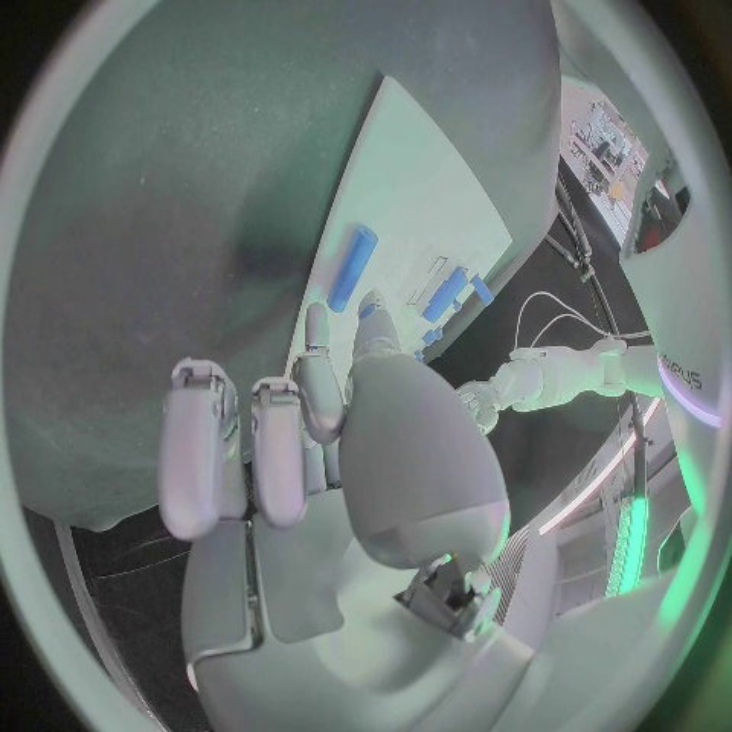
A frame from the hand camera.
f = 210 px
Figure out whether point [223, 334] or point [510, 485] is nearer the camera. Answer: point [223, 334]
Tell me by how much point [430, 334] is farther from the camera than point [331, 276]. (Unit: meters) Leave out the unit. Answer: 0.230
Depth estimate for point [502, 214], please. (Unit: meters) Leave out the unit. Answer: 0.200
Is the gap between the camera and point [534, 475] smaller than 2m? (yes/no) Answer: yes
